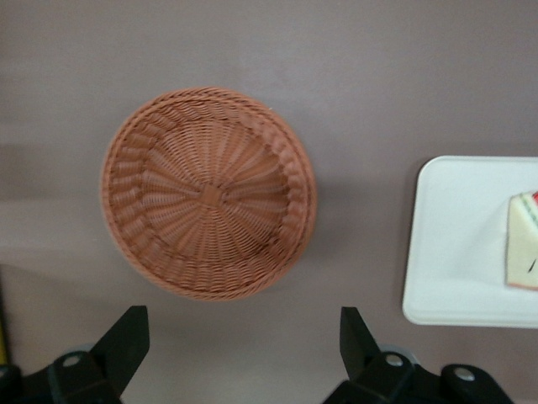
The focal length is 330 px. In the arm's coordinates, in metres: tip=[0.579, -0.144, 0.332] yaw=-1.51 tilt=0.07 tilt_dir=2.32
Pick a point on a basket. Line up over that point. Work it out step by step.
Basket: pixel (208, 193)
Going straight down, the gripper lands at: (272, 197)
Gap right in the picture: about -0.094 m
Gap up in the picture: about 0.006 m
Picture right, in the arm's axes = (cos(yaw), sin(yaw)) = (cos(-1.51), sin(-1.51)) = (0.061, -0.998)
Picture up, in the arm's axes = (-sin(yaw), cos(yaw)) = (0.998, 0.061)
Move = gap right * picture right + gap up * picture up = -0.094 * (0.061, -0.998) + 0.006 * (0.998, 0.061) = (0.000, 0.094) m
Goal = tip + move = (0.579, -0.144) + (0.000, 0.094) = (0.579, -0.050) m
Length of the move = sqrt(0.000^2 + 0.094^2) = 0.094 m
Lined up before the move (within 0.02 m)? 0.094 >= 0.02, so no
